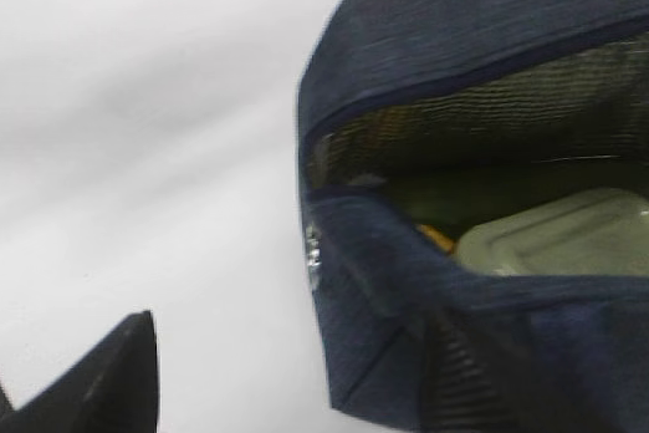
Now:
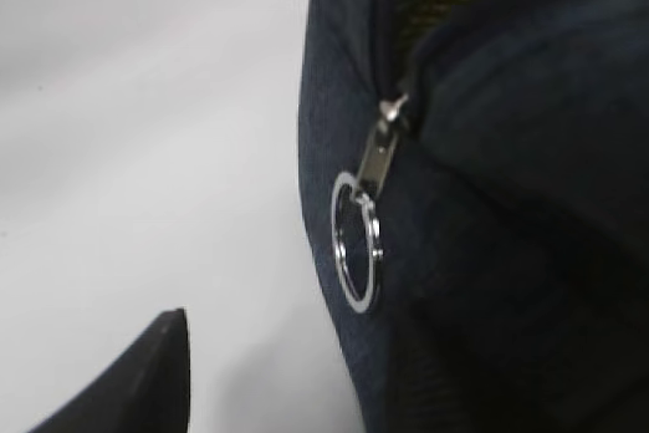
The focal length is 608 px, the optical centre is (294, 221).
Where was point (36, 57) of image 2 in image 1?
[183, 141]
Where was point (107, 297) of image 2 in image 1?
[218, 286]
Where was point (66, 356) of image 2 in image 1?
[197, 314]
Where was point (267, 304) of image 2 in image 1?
[304, 297]
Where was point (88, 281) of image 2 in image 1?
[209, 277]
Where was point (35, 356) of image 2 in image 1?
[181, 313]
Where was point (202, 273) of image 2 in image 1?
[270, 277]
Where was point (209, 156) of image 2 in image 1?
[280, 210]
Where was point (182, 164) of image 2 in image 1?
[264, 214]
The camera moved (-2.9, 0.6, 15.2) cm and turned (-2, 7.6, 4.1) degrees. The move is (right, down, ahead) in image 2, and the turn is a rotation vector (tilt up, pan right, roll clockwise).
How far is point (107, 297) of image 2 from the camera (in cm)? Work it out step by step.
Match in image 1: (218, 286)
Lens distortion: small
Corrected for the turn = (218, 286) rotated by (2, -7.6, -4.1) degrees = (139, 274)
Parallax in x = 139 − 107 = 32 px
Pixels from centre = 139 − 294 = -155 px
Depth = (focal length × move right − pixels from centre × move ahead) ÷ parallax = (608 × (-2.9) − (-155) × 15.2) ÷ 32 = (-1763.2 − (-2356)) ÷ 32 = 592.8 ÷ 32 = 18.5 cm
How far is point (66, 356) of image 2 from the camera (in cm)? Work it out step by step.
Match in image 1: (197, 314)
Lens distortion: small
Corrected for the turn = (197, 314) rotated by (2, -7.6, -4.1) degrees = (119, 305)
Parallax in x = 119 − 66 = 53 px
Pixels from centre = 119 − 294 = -175 px
Depth = (focal length × move right − pixels from centre × move ahead) ÷ parallax = (608 × (-2.9) − (-175) × 15.2) ÷ 53 = (-1763.2 − (-2660)) ÷ 53 = 896.8 ÷ 53 = 16.9 cm
